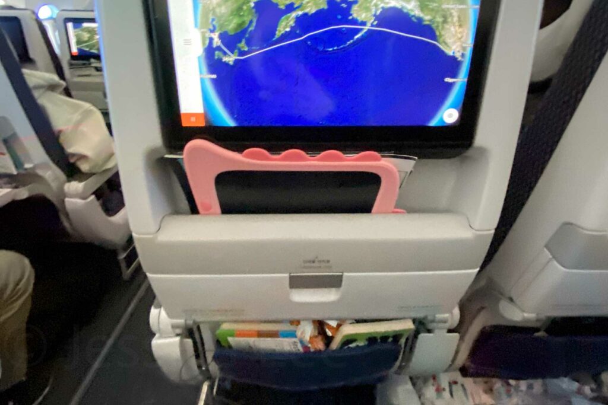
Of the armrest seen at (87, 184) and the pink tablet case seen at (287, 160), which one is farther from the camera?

The armrest

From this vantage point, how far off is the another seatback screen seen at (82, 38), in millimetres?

2195 mm

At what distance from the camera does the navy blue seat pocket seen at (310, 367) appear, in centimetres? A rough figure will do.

75 cm

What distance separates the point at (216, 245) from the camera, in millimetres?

651 mm

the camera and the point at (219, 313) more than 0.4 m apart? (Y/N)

Y

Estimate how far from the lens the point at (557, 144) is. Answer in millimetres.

704 mm

